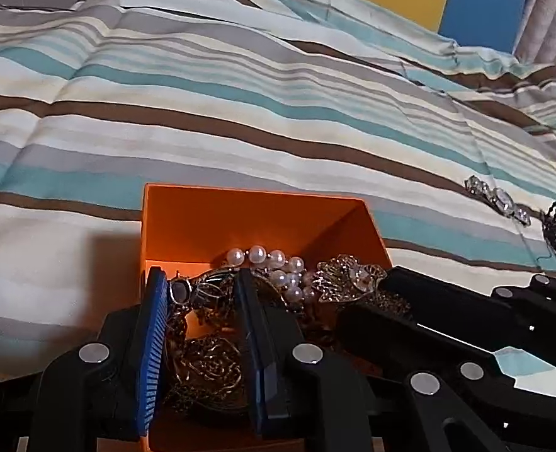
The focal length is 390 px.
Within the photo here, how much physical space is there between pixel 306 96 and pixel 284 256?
0.197 meters

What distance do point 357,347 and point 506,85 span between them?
1153 millimetres

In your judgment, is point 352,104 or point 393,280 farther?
point 352,104

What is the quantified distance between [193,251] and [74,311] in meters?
0.063

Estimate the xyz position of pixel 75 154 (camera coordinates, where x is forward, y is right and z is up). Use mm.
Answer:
(211, -122, 42)

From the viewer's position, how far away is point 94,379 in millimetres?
70

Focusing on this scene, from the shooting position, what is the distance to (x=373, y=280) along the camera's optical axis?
143mm

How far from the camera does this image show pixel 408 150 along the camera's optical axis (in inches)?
13.56

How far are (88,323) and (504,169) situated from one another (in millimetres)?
459

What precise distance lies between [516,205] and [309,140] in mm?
258

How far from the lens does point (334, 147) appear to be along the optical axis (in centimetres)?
30.4

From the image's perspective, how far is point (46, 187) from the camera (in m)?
0.190

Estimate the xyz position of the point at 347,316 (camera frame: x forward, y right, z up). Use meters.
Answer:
(0.123, 0.023, -0.029)

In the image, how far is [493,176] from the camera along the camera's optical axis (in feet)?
1.278

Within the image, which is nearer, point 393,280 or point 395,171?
point 393,280

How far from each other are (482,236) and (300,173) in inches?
6.80

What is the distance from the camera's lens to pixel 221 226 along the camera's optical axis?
0.565ft

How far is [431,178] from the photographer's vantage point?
0.329 m

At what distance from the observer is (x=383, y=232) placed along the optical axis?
25.5 centimetres

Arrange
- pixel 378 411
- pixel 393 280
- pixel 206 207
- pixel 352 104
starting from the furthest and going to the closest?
pixel 352 104, pixel 206 207, pixel 393 280, pixel 378 411

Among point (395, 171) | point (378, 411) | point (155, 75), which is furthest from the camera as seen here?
point (395, 171)

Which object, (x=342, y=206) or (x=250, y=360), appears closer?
(x=250, y=360)

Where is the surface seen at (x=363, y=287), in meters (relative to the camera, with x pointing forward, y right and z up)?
(0.140, 0.032, -0.023)
